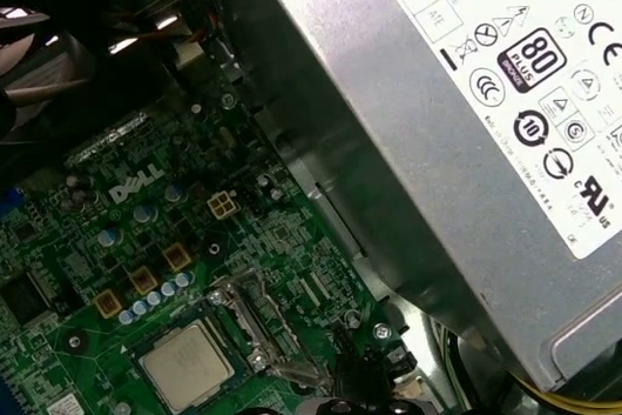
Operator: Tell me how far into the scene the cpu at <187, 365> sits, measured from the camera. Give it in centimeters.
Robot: 20.2cm
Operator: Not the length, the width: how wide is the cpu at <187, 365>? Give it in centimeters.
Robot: 3.2cm
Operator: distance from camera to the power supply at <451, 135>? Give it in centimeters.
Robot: 8.4cm
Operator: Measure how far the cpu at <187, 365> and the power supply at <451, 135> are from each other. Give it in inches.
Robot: 6.7in
